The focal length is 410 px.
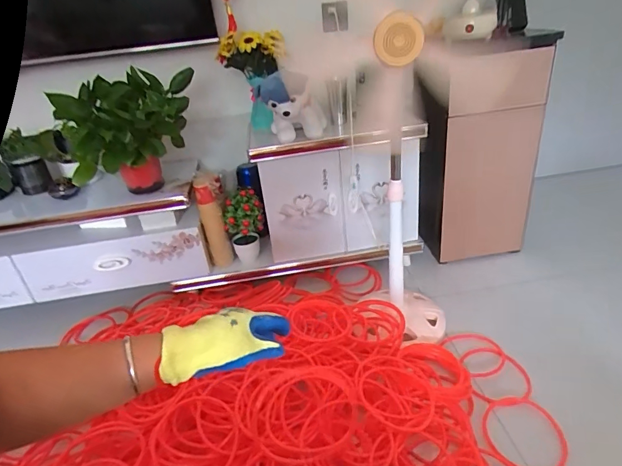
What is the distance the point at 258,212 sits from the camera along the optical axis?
1.31 metres

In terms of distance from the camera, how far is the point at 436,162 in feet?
4.45

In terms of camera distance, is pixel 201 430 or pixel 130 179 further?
pixel 130 179

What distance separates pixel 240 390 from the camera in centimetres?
91.9

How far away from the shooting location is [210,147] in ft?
4.67

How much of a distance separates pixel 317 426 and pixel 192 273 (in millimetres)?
681

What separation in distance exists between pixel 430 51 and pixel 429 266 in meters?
0.84

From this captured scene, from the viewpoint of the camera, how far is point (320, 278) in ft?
4.65

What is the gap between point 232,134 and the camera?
1.36 meters

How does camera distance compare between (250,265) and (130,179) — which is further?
(250,265)

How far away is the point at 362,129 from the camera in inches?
50.51

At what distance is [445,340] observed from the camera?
1.12 meters

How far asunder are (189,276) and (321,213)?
18.80 inches

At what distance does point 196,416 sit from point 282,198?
65.0 centimetres

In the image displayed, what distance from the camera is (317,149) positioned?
1.21m

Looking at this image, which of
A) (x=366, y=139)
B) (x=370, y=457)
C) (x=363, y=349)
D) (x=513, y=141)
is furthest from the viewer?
(x=513, y=141)

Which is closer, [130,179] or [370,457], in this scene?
[370,457]

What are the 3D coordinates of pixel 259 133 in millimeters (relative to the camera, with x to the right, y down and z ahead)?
(-163, -315, 1315)

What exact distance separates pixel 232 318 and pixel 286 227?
2.797 feet

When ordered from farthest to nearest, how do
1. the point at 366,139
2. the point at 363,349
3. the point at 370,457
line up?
the point at 366,139 → the point at 363,349 → the point at 370,457

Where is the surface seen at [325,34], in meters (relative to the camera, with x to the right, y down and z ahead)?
(0.045, -0.608, 1.267)

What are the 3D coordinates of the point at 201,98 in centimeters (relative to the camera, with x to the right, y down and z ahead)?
(-35.6, -43.5, 134.2)

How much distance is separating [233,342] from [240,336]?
11mm
